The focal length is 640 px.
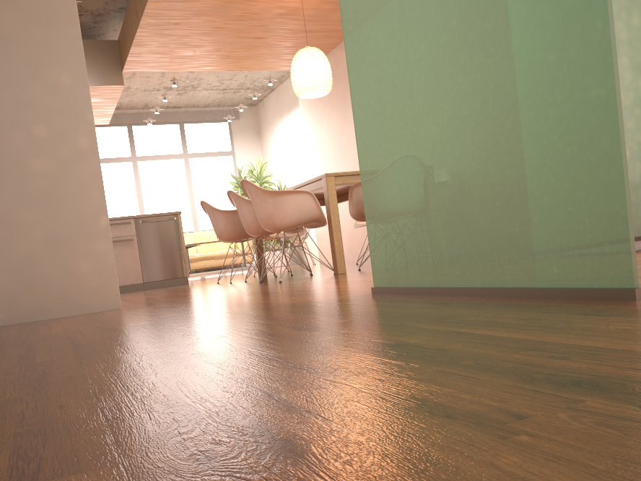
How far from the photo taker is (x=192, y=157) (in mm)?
13095

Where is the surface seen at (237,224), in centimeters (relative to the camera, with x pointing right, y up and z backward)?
(-82, 16, -638)

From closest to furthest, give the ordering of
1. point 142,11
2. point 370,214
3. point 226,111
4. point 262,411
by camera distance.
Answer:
point 262,411, point 370,214, point 142,11, point 226,111

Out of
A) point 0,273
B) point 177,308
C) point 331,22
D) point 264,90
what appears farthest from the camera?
point 264,90

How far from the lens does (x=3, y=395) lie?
127cm

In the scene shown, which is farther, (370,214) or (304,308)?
(370,214)

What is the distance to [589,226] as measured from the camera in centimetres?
162

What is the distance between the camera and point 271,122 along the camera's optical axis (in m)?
13.0

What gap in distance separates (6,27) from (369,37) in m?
2.58

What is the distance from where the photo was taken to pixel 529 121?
5.86 feet

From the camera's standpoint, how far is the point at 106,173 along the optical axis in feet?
40.7

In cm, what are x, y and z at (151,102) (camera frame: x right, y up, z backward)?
(-320, 261, -1234)

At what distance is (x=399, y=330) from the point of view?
1495mm

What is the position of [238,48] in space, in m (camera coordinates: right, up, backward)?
(-1.00, 2.35, -8.03)

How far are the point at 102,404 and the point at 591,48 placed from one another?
136cm

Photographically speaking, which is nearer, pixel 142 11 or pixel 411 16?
pixel 411 16

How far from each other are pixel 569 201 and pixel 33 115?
340 cm

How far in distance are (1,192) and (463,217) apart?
2991 mm

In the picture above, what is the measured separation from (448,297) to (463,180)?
389mm

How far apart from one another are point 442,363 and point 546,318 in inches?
17.9

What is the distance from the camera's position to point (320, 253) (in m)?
9.70

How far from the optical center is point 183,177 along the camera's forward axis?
13002 mm

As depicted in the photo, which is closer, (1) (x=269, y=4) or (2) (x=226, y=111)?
(1) (x=269, y=4)
